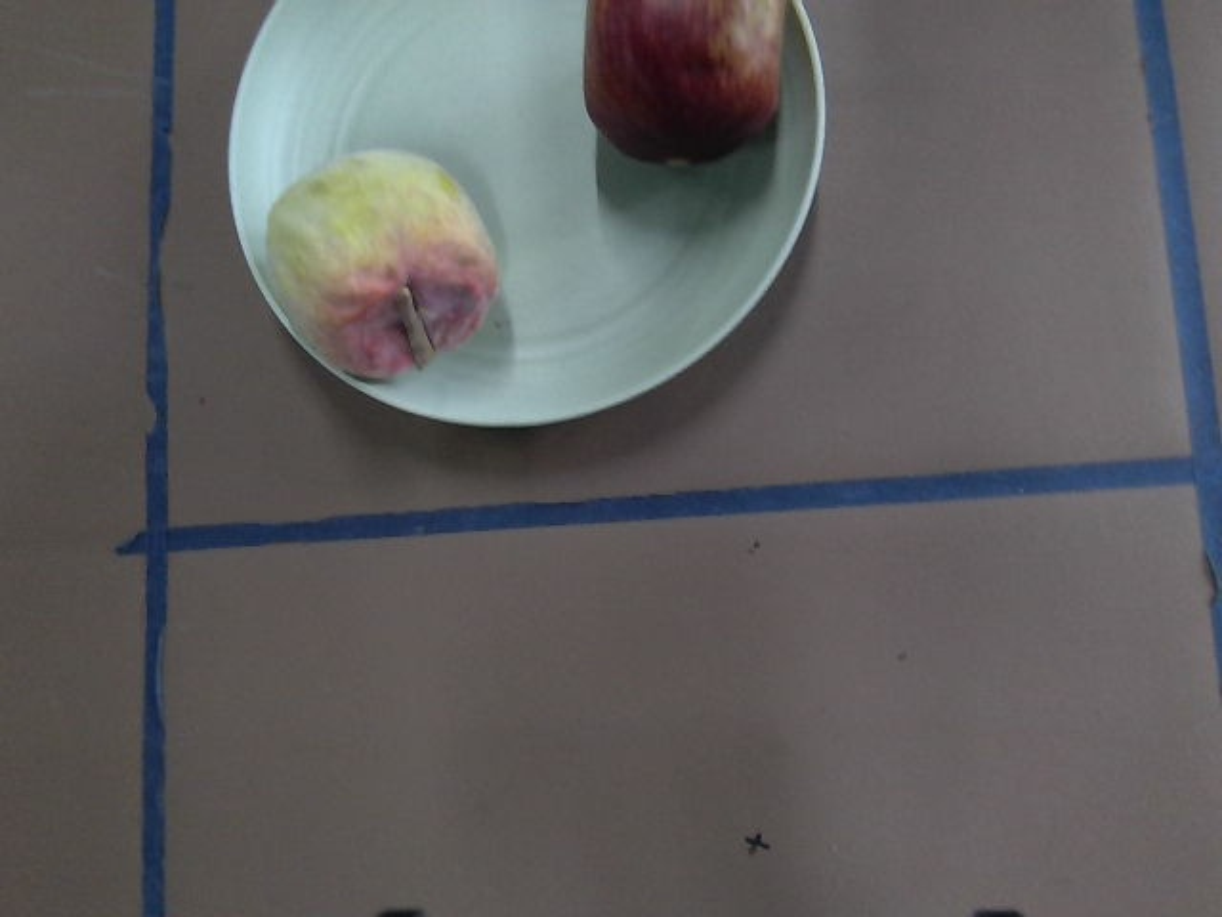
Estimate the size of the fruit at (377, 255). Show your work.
Real span ≈ 7.4 cm
Edges: (331, 163), (429, 359)
Apparent span = √((429 - 331)² + (359 - 163)²) = 219 px
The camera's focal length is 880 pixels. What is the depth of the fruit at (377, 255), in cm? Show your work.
Distance = focal length × real span / apparent span = 880 × 7.4 / 219 = 29.7 cm
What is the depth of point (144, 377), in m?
0.38
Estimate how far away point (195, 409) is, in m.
0.37
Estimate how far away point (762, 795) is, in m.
0.32
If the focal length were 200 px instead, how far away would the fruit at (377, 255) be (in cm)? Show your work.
Distance = focal length × real span / apparent span = 200 × 7.4 / 219 = 6.8 cm
